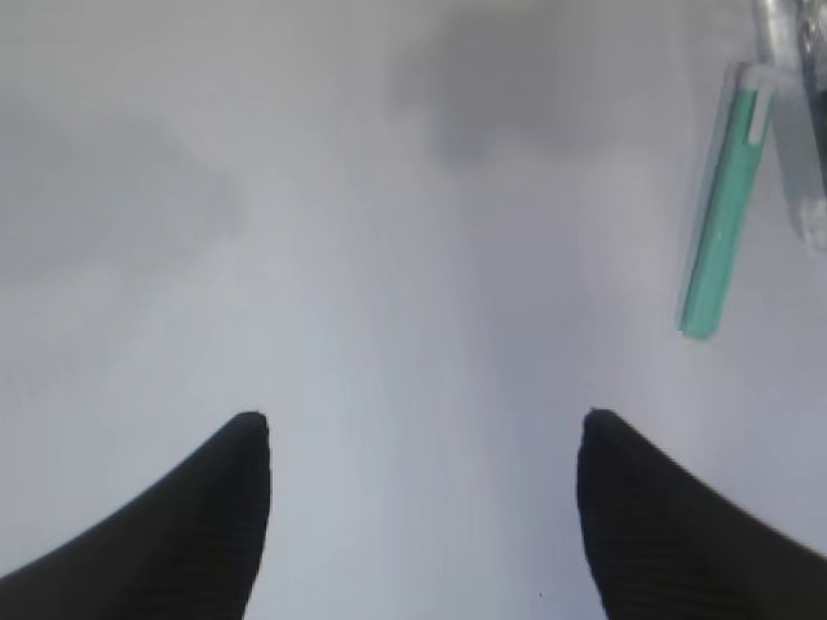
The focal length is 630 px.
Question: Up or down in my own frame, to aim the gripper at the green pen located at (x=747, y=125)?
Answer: up

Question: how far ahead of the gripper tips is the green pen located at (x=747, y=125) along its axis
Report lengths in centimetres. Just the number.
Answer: 19.1

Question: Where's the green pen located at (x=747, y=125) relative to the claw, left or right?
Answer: right

